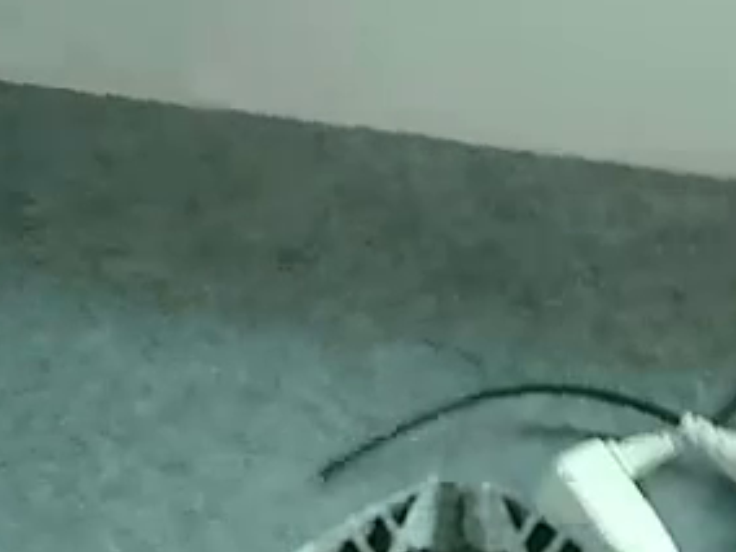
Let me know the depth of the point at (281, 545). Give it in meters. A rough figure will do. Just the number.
0.40

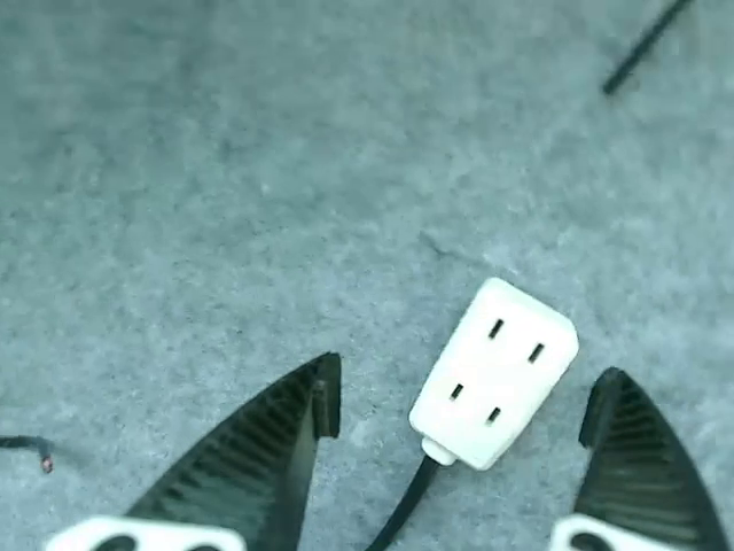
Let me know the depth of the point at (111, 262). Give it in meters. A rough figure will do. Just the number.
0.18

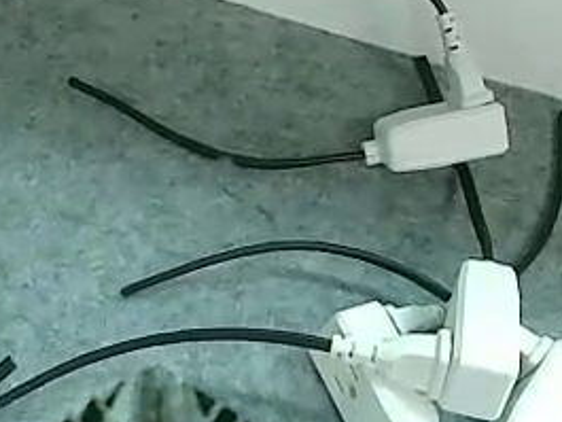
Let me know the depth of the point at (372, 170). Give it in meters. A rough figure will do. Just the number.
0.41

